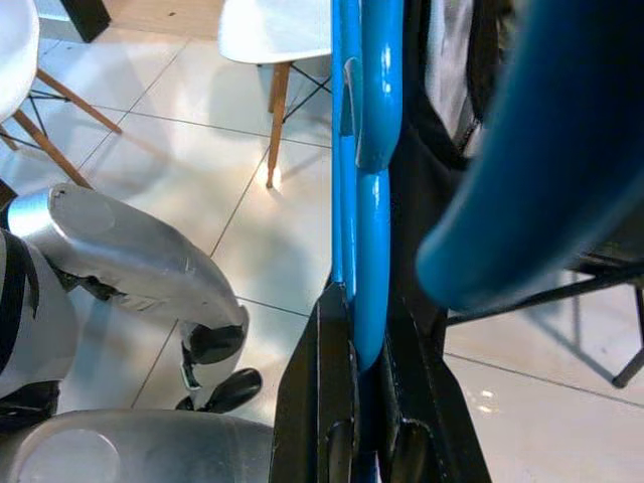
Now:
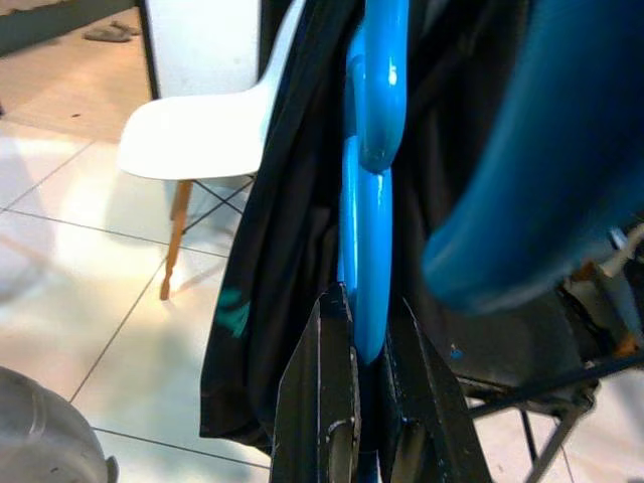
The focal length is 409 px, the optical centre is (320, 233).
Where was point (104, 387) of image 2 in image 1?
[226, 262]
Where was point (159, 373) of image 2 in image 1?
[270, 252]
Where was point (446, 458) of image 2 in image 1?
on the gripper
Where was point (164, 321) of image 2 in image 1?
[271, 208]
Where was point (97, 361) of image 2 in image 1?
[218, 241]
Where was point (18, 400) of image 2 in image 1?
[172, 251]
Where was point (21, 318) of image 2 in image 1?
[155, 205]
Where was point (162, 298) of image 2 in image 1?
[267, 186]
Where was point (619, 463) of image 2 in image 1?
out of view
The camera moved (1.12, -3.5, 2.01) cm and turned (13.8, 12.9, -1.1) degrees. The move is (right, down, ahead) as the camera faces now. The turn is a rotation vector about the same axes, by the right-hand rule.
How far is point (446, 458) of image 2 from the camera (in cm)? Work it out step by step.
Same point in image 1: it moves with the camera, so can't triangulate
Depth: about 6.2 cm
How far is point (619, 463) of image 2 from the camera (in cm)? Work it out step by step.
Same point in image 1: out of view, so can't triangulate
Depth: about 85.3 cm
